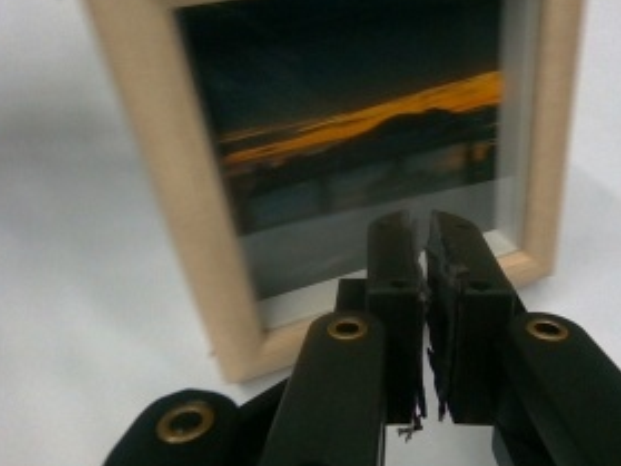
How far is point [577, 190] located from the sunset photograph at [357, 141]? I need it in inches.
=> 5 inches
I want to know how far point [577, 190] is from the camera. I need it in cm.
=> 20 centimetres
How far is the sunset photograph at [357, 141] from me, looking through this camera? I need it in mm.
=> 134 millimetres
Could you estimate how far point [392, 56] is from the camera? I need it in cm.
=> 12 centimetres
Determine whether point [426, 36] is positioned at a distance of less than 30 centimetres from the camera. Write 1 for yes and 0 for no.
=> 1
